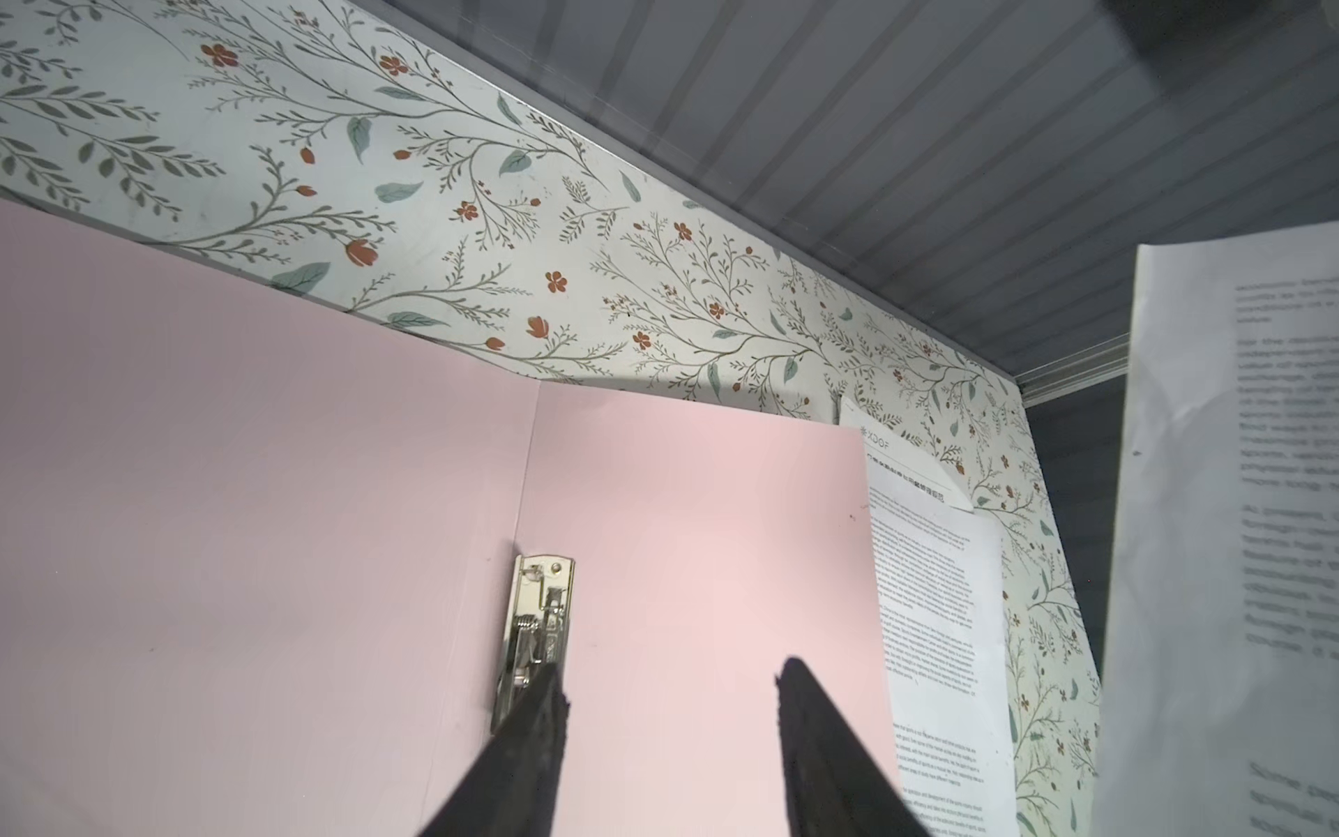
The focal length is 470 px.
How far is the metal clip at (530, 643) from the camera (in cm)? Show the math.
Actual size: about 3.3 cm
Opposite edges: (503, 640), (565, 649)
Size in pixels = sqrt((565 - 503)^2 + (649 - 640)^2) = 63 px
Depth = focal length * actual size / size in pixels = 470 * 3.3 / 63 = 24.6 cm
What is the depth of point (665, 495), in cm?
31.7
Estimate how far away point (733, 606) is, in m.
0.309
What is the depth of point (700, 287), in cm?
41.7
